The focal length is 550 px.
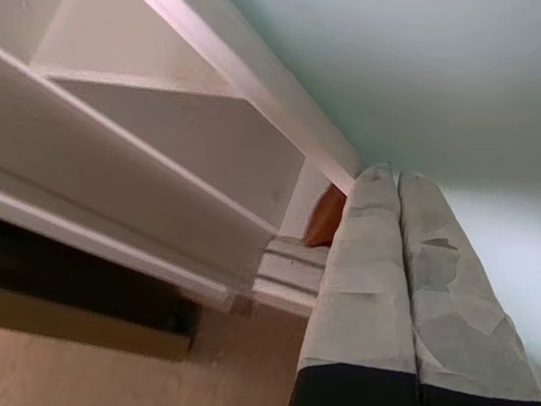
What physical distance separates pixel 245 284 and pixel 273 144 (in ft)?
0.717

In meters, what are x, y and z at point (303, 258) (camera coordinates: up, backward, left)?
(-0.085, -0.843, -0.053)

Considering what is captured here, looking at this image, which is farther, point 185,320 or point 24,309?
point 185,320

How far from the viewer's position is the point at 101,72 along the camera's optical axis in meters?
0.450

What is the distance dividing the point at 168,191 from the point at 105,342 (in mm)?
260

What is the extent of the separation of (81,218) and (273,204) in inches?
12.09

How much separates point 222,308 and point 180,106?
386 millimetres

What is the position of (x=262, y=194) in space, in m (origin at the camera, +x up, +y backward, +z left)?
(0.013, -0.817, 0.009)

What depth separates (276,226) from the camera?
0.856m

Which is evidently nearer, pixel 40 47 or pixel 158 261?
pixel 40 47

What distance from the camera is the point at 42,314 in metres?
0.728

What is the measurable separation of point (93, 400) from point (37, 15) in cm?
74.5

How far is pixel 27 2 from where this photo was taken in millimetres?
507

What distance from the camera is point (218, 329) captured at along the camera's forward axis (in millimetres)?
956

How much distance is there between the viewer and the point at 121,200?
651 millimetres

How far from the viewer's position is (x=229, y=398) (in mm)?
899

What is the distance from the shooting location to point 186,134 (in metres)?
0.680

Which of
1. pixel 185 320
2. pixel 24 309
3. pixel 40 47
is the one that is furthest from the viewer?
pixel 185 320

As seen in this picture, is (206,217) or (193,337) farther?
(193,337)

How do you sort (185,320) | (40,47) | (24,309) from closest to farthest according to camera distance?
(40,47) < (24,309) < (185,320)

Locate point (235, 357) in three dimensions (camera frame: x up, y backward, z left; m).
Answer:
(-0.256, -0.921, 0.055)

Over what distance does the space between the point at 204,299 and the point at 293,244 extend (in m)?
0.187

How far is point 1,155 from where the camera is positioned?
21.16 inches
